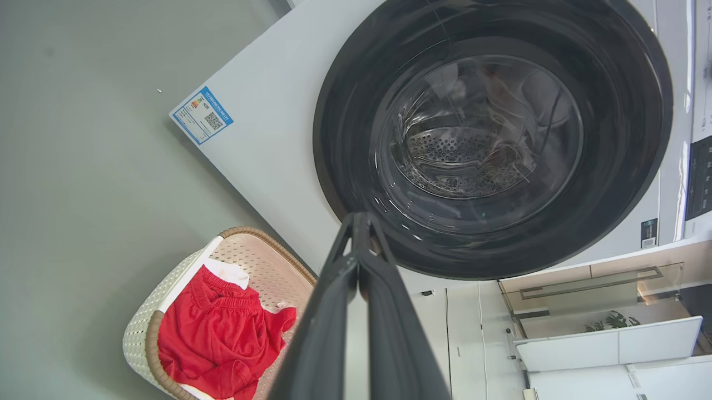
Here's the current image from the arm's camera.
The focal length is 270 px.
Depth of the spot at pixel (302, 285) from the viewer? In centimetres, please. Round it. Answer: About 50 cm.
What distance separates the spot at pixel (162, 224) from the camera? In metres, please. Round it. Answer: About 0.45 m.
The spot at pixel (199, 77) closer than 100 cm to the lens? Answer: Yes.
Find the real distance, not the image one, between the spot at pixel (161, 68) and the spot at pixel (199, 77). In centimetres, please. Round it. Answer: About 9 cm.
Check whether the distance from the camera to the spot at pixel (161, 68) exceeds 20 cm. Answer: Yes.
